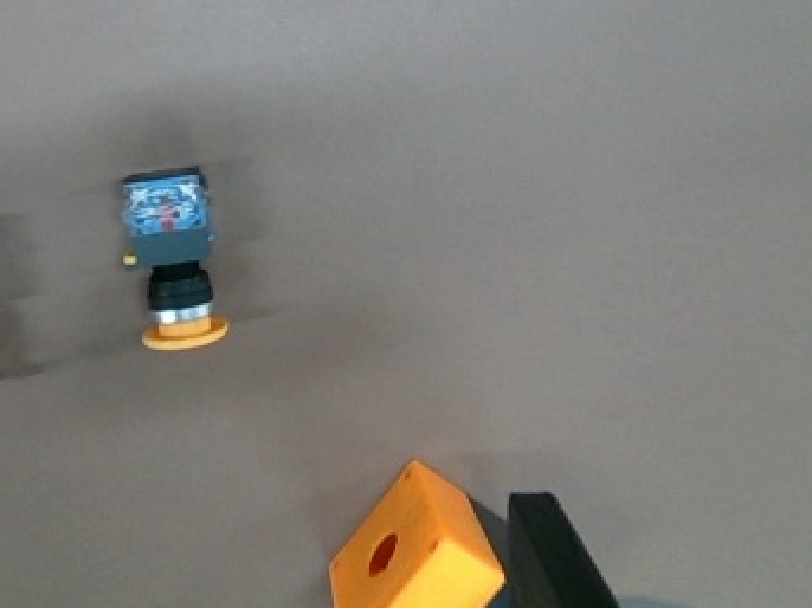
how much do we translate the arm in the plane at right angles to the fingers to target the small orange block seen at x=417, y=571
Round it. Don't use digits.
six centimetres to the right, then thirteen centimetres down
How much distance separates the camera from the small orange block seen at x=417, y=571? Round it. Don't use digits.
thirty-eight centimetres
